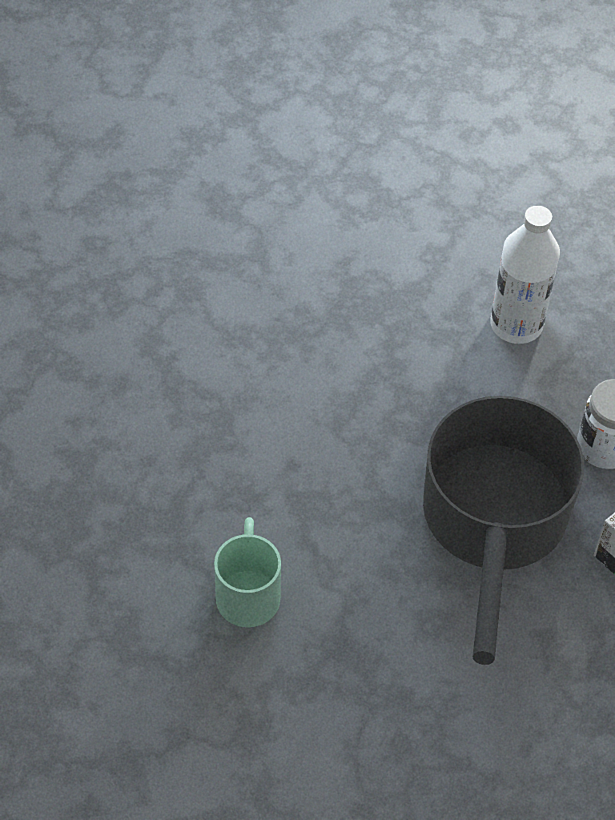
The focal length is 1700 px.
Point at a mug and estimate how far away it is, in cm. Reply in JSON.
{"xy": [247, 579], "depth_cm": 184.8}
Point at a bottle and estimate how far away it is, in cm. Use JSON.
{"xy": [525, 279], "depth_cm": 194.4}
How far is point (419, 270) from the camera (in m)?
2.105
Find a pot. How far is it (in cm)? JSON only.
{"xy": [504, 484], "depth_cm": 192.5}
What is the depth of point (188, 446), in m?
1.949
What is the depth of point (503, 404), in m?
1.891
